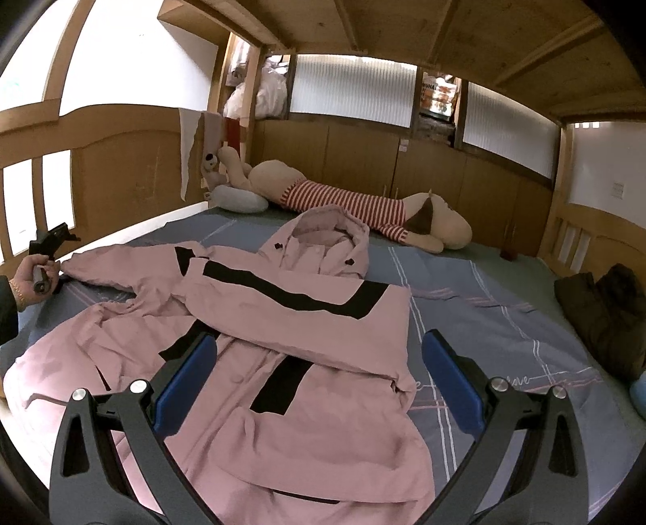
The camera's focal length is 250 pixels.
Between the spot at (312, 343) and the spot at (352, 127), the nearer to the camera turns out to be the spot at (312, 343).
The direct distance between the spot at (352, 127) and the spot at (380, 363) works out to 1233 mm.
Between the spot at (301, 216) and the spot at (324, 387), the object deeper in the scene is the spot at (301, 216).
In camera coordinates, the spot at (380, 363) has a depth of 331 mm.
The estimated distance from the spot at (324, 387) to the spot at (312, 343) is 68 mm.
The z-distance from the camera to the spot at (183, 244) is 592 mm.
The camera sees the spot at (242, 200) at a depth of 1027 mm.
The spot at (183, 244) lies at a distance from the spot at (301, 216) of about 334 mm.
